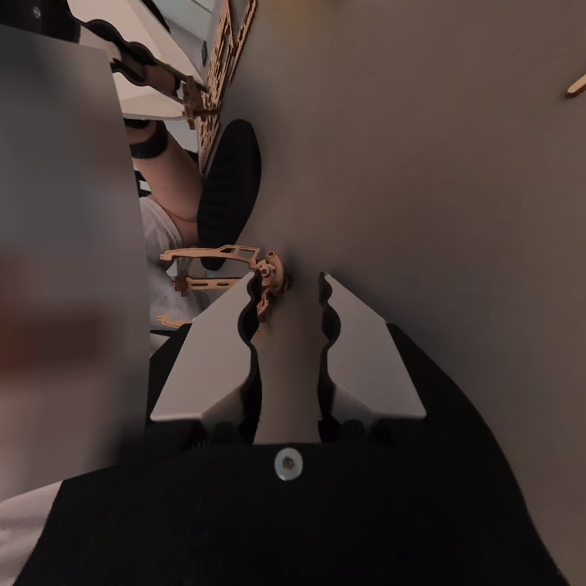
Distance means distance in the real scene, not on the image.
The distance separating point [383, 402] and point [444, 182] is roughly 9 cm.
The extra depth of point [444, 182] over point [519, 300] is 2 cm.
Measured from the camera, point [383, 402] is 7 cm away.
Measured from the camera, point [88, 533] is 4 cm away.
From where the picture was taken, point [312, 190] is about 17 cm away.
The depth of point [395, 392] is 7 cm.
